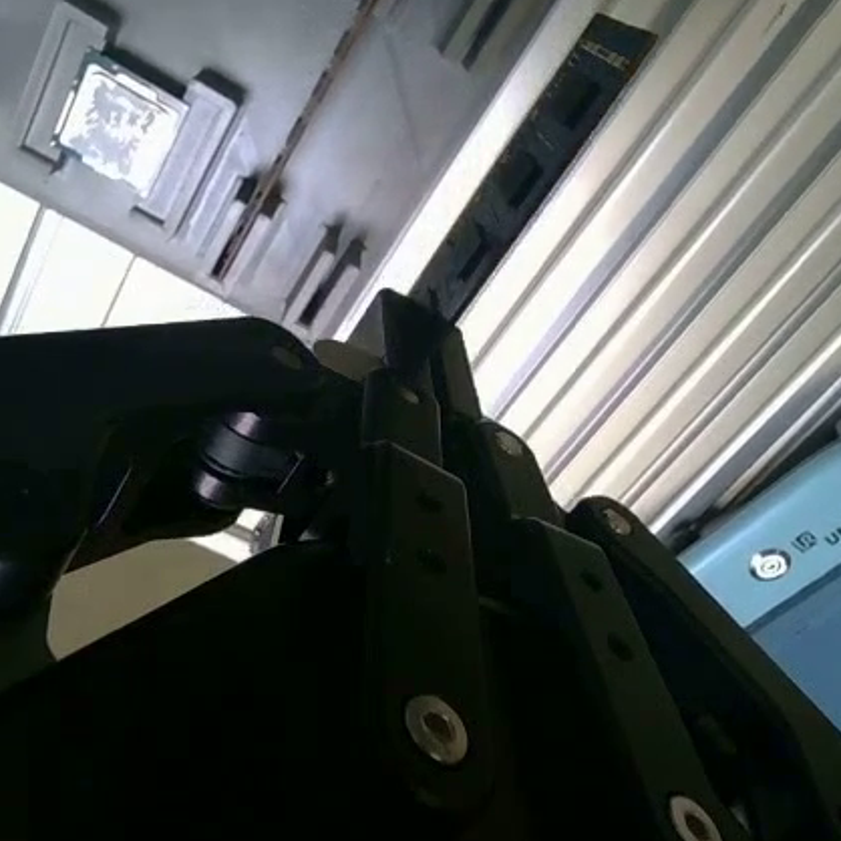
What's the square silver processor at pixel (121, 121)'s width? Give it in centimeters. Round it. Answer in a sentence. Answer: A gripper closing on the square silver processor at pixel (121, 121) needs an opening of about 4 cm.
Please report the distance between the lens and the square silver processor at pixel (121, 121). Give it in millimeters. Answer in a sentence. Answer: The square silver processor at pixel (121, 121) sits 270 mm from the camera.
